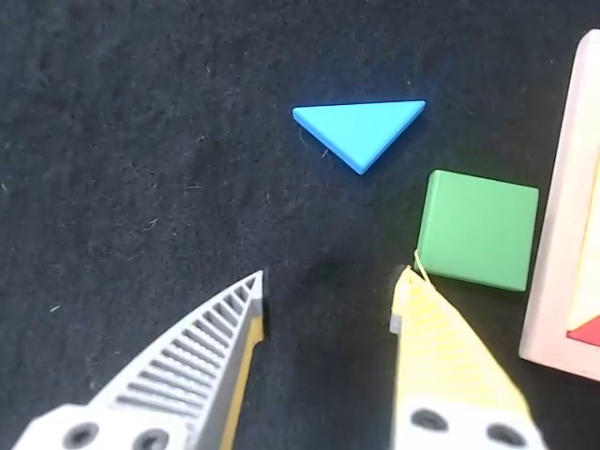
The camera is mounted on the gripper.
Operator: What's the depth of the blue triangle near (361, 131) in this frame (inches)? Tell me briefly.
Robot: Somewhere near 6.0 in.
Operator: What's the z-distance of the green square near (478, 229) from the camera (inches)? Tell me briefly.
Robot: Its depth is about 5.6 in.
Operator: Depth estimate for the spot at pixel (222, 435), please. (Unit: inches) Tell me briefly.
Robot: 3.4 in or so.
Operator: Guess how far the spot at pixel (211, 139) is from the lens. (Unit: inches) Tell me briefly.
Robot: 6.5 in, roughly.
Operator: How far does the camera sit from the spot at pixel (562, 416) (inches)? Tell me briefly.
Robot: It's about 5.6 in away.
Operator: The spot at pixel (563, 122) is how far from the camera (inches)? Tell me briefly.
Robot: Maybe 5.9 in.
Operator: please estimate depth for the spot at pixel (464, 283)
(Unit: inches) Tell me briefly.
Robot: I'd estimate 5.9 in.
